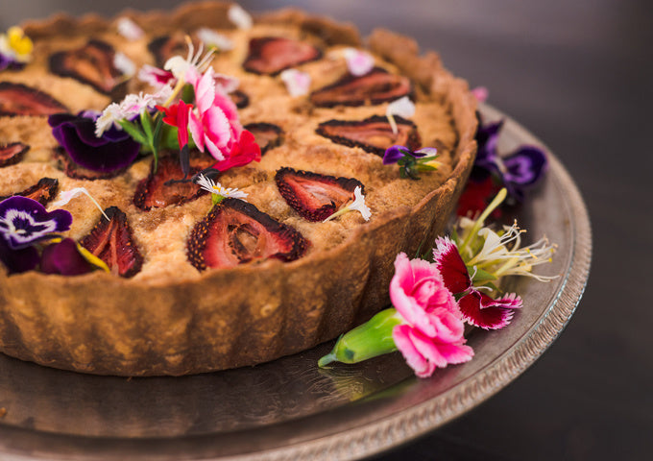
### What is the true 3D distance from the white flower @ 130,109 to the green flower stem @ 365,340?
Just about 10.7 centimetres.

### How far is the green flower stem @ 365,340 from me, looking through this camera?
Somewhere near 27.5 centimetres.

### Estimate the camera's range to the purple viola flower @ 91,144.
Roughly 30.5 centimetres.

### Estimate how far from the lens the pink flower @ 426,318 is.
About 26.2 centimetres from the camera.

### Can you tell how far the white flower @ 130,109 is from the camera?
Approximately 30.0 centimetres.

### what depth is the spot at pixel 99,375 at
27.4 centimetres from the camera.

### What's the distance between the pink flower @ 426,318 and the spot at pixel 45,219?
About 11.5 centimetres, straight-line.

